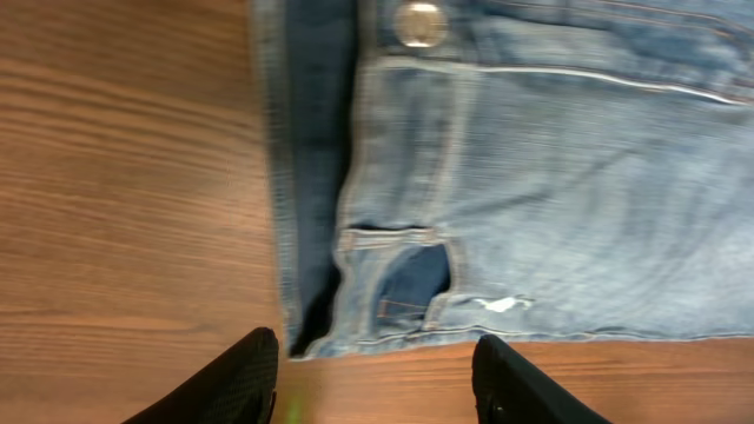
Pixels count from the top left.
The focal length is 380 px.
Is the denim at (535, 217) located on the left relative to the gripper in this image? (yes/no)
no
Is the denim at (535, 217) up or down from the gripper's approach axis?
down
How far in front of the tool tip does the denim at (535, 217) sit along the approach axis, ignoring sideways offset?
5.2 inches
